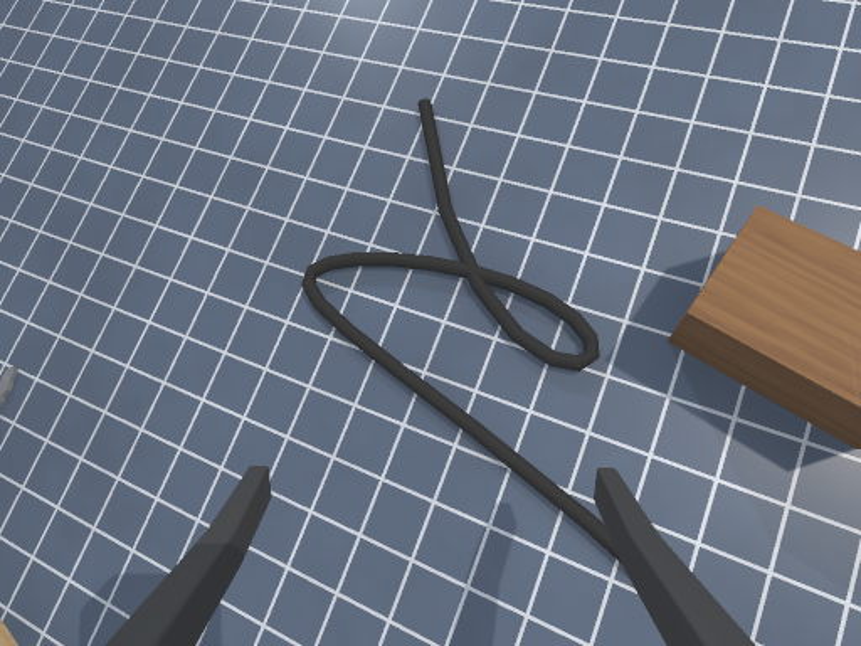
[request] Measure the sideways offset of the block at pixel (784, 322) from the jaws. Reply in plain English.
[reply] The off-center distance of the block at pixel (784, 322) from the gripper centerline is 11.2 cm to the right.
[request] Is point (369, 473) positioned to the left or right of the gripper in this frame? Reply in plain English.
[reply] Relative to the end effector, point (369, 473) falls on the left.
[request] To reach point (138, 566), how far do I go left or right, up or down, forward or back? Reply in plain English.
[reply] Using the gripper's own axes, the move from the fingertips to point (138, 566) is 13.0 cm to the left, 8.4 cm down and 6.0 cm forward.
